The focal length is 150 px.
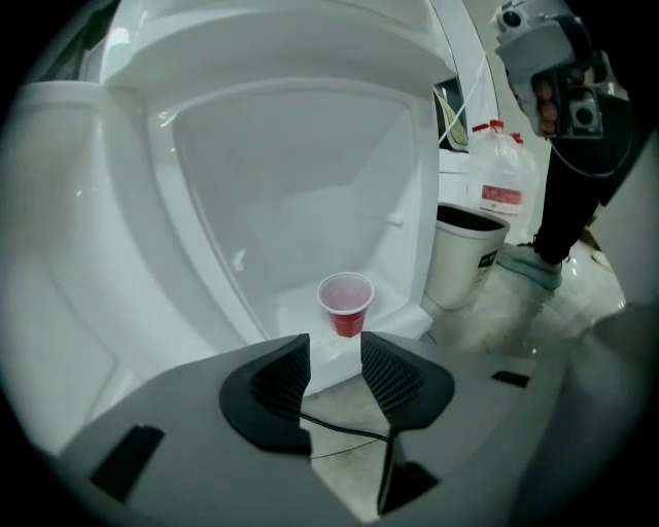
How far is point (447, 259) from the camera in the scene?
0.910ft

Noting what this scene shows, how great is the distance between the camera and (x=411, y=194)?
0.193 meters

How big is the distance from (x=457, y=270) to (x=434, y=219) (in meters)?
0.151

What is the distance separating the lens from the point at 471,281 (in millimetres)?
267

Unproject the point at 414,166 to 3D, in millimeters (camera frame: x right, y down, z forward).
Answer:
(109, -123, 169)

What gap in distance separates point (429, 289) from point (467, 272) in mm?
108

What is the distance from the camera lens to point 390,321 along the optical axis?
0.274 m

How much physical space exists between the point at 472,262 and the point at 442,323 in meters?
0.161

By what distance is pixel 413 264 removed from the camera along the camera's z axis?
234 mm

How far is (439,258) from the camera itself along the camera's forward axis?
0.294 m

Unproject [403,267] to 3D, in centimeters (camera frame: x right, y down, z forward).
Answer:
(12.9, 1.2, 26.2)

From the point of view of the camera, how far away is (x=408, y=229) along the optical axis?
0.724 feet

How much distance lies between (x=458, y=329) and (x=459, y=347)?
46 millimetres

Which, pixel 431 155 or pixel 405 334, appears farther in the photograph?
pixel 405 334

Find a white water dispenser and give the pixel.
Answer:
(288,154)

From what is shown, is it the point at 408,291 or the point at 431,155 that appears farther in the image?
the point at 408,291

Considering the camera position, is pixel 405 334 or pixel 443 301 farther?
pixel 443 301

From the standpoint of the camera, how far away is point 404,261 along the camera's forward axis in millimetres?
255
